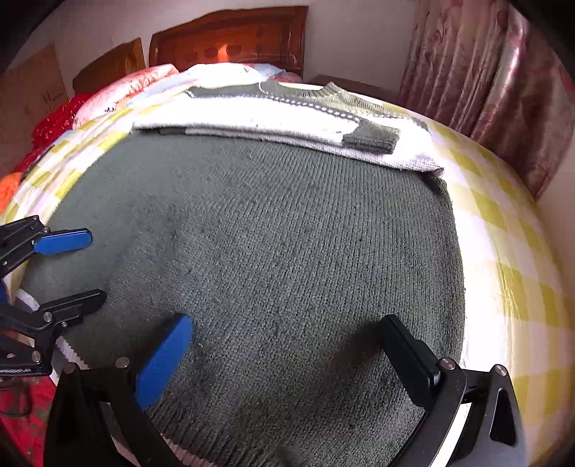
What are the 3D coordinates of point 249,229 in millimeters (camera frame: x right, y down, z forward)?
(-24, -13, 140)

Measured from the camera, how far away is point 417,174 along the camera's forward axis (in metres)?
0.184

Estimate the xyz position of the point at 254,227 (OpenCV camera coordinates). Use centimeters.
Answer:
(-2.0, -1.5, 14.1)

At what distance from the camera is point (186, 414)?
0.261ft

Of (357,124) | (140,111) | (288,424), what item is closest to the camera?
(288,424)

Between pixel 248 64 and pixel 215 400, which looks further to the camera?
pixel 248 64

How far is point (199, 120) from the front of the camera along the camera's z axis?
20.9 cm

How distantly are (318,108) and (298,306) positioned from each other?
23.4 cm

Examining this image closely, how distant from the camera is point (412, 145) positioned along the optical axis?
0.189 m

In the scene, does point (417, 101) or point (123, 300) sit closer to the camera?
point (123, 300)

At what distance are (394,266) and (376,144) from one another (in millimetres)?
118

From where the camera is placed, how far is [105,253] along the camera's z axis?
0.128 metres

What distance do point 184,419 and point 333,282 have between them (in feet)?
0.365

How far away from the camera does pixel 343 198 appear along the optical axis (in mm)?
159

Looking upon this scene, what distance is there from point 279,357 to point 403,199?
0.493ft

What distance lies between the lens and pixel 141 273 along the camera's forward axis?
4.75 inches

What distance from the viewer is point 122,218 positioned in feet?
0.483

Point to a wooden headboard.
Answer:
(230, 40)
